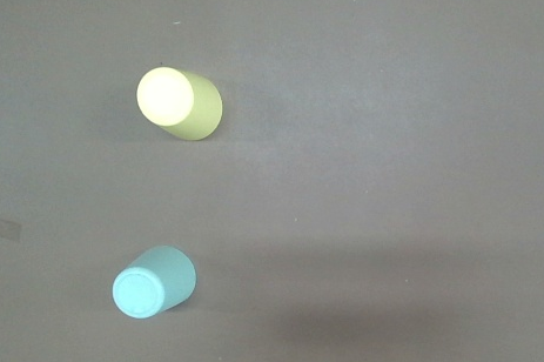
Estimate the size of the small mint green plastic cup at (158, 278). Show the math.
Actual span ~ 10.0 cm
Edge pixels: (114, 301), (192, 262)
Apparent span = sqrt((192 - 114)**2 + (301 - 262)**2) = 87 px
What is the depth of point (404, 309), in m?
0.566
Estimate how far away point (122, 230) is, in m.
0.553
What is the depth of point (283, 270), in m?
0.559
